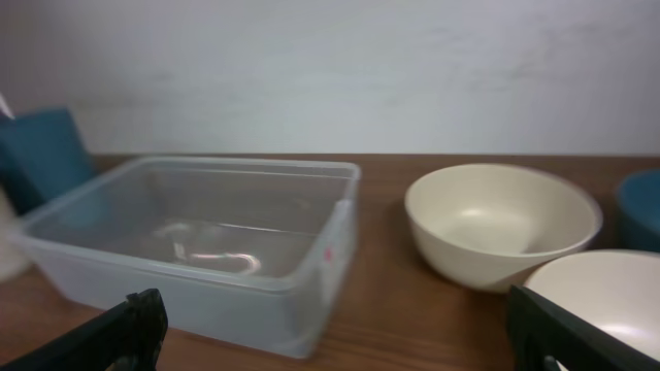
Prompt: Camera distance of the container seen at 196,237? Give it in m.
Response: 0.447

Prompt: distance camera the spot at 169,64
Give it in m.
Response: 0.669

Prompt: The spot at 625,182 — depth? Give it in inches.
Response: 13.4

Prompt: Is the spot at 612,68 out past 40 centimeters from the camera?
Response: yes

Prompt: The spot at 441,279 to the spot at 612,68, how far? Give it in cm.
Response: 42.9

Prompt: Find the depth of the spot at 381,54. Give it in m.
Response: 0.557

